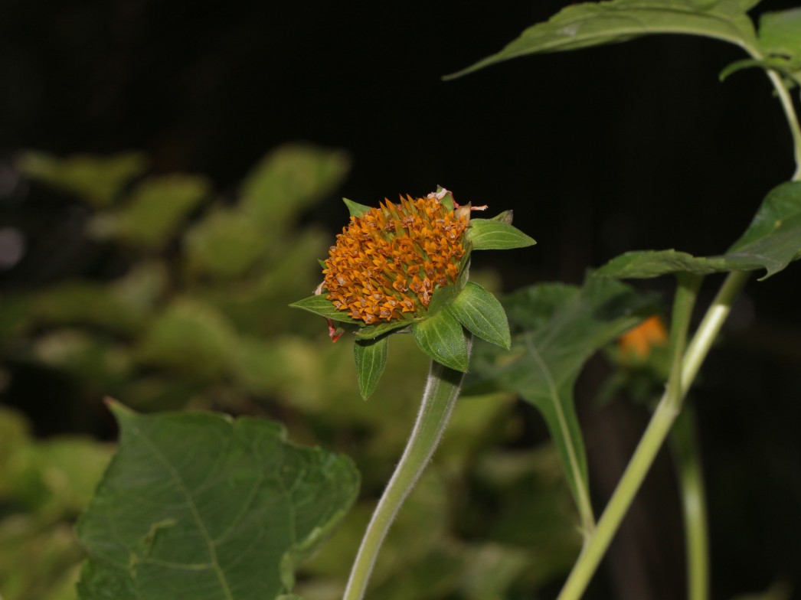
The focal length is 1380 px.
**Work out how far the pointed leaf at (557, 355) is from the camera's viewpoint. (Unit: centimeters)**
35.2 centimeters

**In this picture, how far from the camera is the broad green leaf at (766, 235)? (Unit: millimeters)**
290 millimeters

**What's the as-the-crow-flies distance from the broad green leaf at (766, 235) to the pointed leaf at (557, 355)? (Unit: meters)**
0.078 meters

